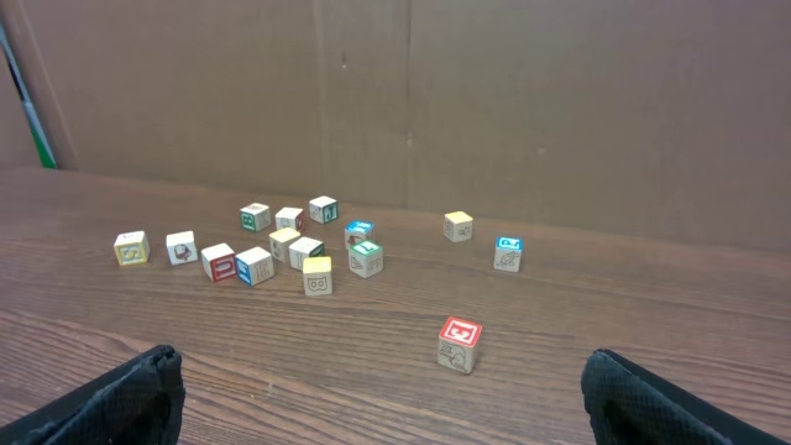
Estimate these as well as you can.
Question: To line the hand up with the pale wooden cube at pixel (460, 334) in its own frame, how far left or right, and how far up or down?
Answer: 5.6 cm right and 15.3 cm down

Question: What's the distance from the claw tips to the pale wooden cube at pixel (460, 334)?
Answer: approximately 25.2 cm

